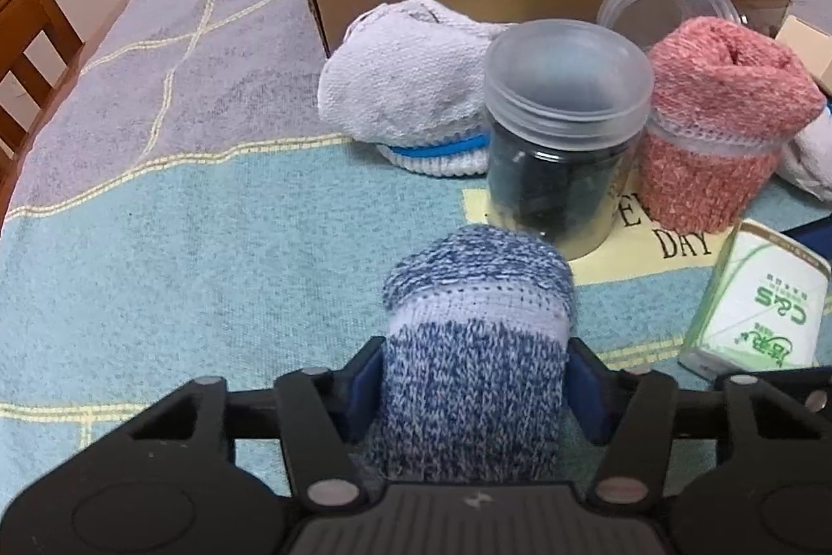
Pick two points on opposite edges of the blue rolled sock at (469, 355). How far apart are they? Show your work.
Real span ≈ 4.9 cm
Edges: (384, 346), (565, 367)
Span in the image = √((565 − 384)² + (367 − 346)²) = 182 px
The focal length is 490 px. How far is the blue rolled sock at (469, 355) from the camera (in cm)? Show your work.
Distance from the camera = focal length × real span ÷ span in the image = 490 × 4.9 ÷ 182 = 13.2 cm
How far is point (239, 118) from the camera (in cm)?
23.2
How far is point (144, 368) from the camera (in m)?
0.16
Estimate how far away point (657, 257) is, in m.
0.18
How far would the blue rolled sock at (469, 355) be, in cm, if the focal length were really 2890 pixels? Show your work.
Distance from the camera = focal length × real span ÷ span in the image = 2890 × 4.9 ÷ 182 = 77.8 cm
